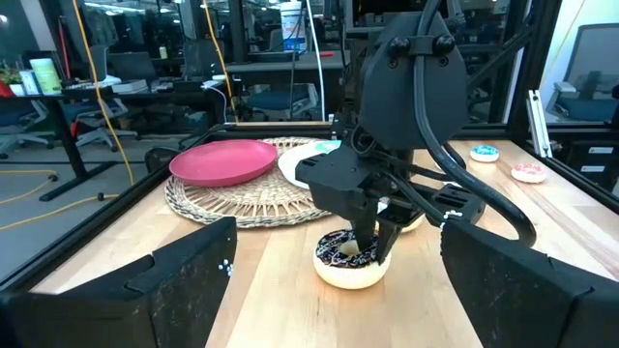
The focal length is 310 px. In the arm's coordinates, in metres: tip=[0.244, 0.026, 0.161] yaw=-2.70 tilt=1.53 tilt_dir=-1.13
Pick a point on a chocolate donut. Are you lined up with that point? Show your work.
Chocolate donut: pixel (349, 258)
Where the gripper would land if it went straight down: below the image
Gap right in the image ≈ 0.024 m
Gap up in the image ≈ 0.169 m
Image right, in the arm's axes = (cos(yaw), sin(yaw)) = (cos(-2.70), sin(-2.70)) = (-0.904, -0.427)
Image up, in the arm's axes = (-sin(yaw), cos(yaw)) = (0.427, -0.904)
Move = gap right × image right + gap up × image up = 0.024 × (-0.904, -0.427) + 0.169 × (0.427, -0.904) = (0.050, -0.163) m
Goal = tip + move = (0.244, 0.026) + (0.050, -0.163) = (0.294, -0.137) m
Distance to move = √(0.050² + (-0.163)²) = 0.170 m
Lined up (within 0.02 m)? 0.170 ≥ 0.02, so no
